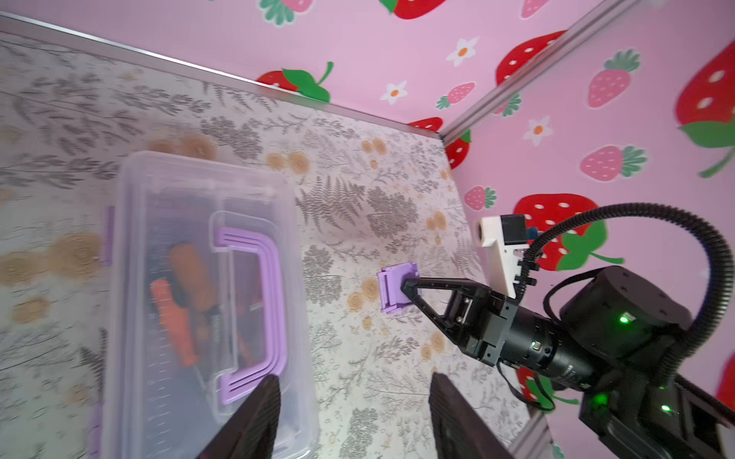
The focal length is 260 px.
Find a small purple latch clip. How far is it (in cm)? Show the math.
Pixel: (391, 274)
Edge pixels: (396, 265), (401, 309)
Size in the image = √((401 − 396)² + (309 − 265)²) = 44 px
Physical size ≈ 4.9 cm
Depth = focal length × physical size ÷ size in the image = 260 × 4.9 ÷ 44 = 29.0 cm
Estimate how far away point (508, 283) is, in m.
0.267
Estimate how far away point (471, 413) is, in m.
0.072
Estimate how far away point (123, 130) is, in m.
0.310
